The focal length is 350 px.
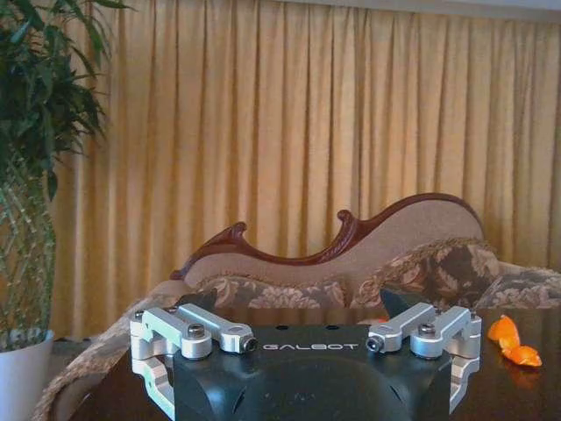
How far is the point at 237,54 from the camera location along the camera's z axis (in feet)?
7.478

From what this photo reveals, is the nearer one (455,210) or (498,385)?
(498,385)

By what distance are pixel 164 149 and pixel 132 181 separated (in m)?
0.290

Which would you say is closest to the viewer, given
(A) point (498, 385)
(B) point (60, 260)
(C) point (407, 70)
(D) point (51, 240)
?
(A) point (498, 385)

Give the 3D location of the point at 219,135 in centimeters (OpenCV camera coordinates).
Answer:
(-41.1, -52.2, 228.5)

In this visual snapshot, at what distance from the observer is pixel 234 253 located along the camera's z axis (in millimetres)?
1770

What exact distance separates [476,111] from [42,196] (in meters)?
2.755

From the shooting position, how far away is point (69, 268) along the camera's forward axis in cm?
219.7

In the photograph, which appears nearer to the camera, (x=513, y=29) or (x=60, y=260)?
(x=60, y=260)

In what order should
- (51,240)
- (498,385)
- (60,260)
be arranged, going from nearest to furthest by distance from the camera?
1. (498,385)
2. (51,240)
3. (60,260)

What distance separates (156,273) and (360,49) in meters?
2.056

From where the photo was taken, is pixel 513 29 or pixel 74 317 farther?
pixel 513 29

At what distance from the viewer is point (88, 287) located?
2215mm

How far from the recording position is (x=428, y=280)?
5.181ft

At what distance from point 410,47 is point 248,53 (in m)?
1.143

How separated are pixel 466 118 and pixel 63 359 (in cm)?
311.9

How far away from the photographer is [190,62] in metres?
2.252

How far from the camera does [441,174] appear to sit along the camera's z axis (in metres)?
2.477

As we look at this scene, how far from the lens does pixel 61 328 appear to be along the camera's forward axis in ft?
7.316

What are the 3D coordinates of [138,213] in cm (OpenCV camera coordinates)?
(-94.0, -0.6, 225.6)

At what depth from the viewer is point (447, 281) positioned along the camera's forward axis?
1.577 m

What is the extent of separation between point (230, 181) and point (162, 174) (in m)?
0.447

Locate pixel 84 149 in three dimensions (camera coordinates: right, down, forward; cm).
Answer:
(-126.1, -41.5, 219.6)
